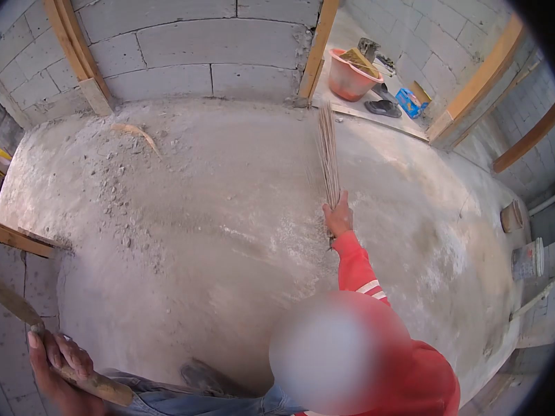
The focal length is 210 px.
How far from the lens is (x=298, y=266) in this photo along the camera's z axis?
64.0 cm

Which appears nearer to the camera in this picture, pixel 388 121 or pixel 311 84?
pixel 311 84

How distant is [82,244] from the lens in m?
0.52

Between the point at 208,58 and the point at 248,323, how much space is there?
0.92 meters

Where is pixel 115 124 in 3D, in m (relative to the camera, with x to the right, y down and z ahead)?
(-0.738, -0.397, 0.716)

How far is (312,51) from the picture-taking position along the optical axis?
61.2cm

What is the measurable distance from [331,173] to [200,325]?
59.9 centimetres

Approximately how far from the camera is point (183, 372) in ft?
1.40

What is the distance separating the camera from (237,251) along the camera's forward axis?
0.63 metres

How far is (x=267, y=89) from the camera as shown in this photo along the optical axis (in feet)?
2.59

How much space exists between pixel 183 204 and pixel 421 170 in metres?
1.08

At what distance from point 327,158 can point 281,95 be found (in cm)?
39.8

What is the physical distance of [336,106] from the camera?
35.68 inches

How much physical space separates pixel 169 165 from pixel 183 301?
467mm

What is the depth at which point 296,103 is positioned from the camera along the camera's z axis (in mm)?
860

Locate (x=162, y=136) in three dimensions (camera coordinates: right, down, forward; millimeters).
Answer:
(-453, -293, 726)

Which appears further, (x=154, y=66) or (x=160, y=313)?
(x=154, y=66)

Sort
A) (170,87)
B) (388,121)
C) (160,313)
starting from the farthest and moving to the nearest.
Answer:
(388,121) > (170,87) > (160,313)

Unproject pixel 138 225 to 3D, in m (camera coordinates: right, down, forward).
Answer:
(-0.453, 0.056, 0.588)

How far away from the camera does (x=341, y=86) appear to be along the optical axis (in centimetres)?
86.8

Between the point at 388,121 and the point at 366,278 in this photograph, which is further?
the point at 388,121

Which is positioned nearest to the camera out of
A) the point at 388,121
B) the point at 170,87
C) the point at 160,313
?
the point at 160,313

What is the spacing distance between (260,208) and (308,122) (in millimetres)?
437
